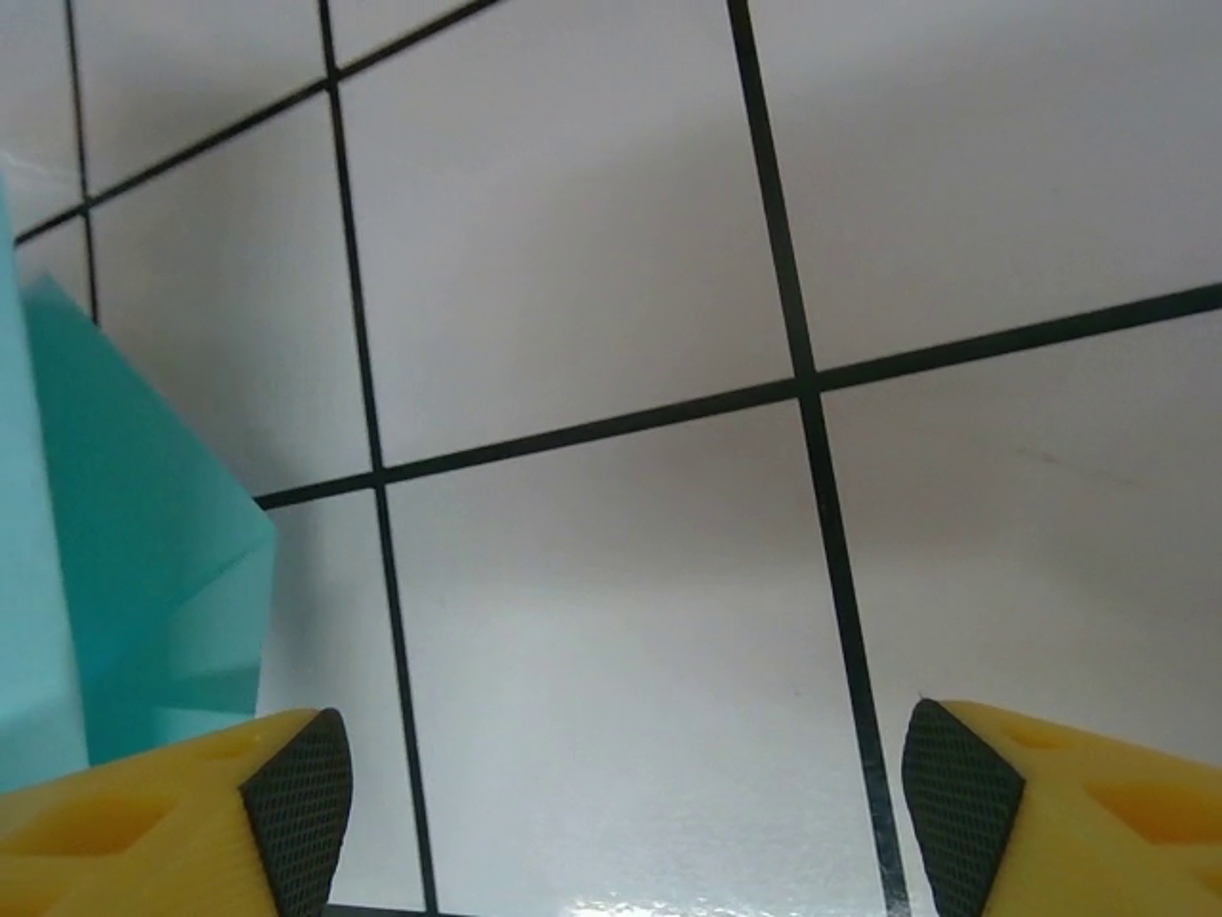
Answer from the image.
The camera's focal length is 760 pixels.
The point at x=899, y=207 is 0 mm above the floor.
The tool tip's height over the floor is 52 mm.
